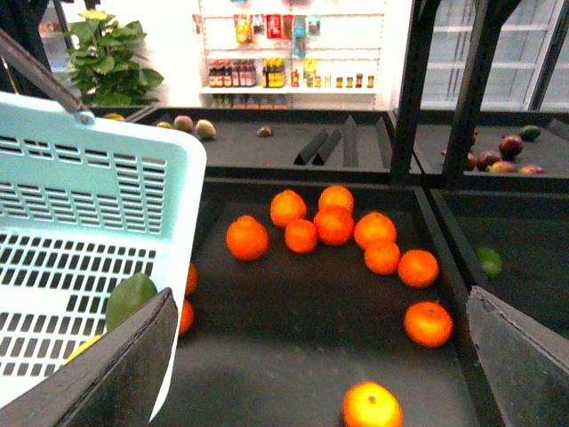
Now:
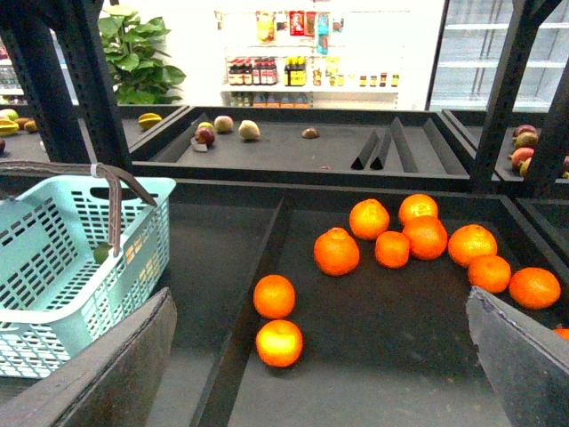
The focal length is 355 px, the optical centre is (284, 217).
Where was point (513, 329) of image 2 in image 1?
on the gripper
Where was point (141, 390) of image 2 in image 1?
on the gripper
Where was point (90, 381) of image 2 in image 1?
on the gripper
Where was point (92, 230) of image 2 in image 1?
hidden
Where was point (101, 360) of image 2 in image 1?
on the gripper
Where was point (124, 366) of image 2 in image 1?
on the gripper
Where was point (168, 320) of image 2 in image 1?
on the gripper
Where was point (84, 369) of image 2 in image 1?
on the gripper
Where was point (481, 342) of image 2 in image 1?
on the gripper
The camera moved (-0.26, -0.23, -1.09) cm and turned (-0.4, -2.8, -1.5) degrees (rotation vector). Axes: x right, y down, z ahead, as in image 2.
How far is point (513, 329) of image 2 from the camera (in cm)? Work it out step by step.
In image 1: it moves with the camera, so can't triangulate
Depth by eye: about 8.1 cm
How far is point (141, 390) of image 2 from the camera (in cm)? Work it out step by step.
In image 1: it moves with the camera, so can't triangulate
Depth by eye: about 8.2 cm
